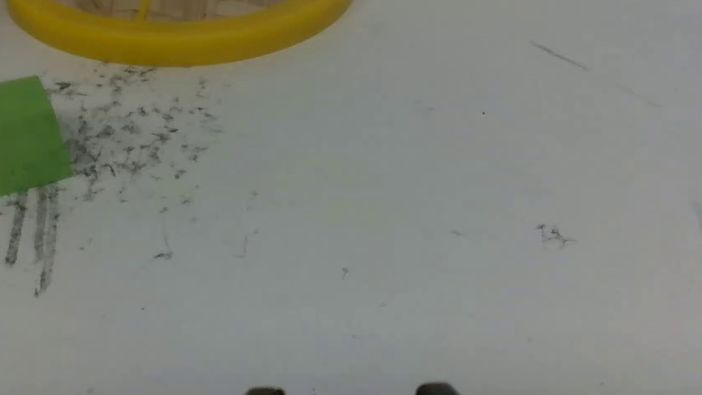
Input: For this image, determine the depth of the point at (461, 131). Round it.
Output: Around 15 in.
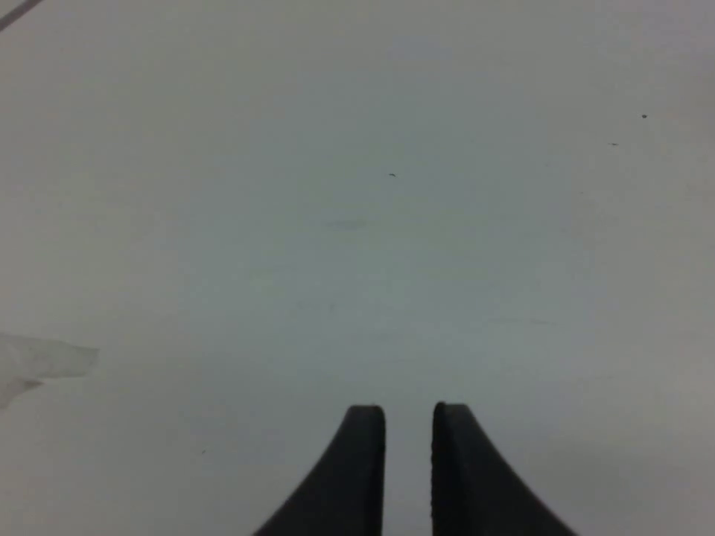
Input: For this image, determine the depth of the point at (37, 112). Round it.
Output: Around 16 in.
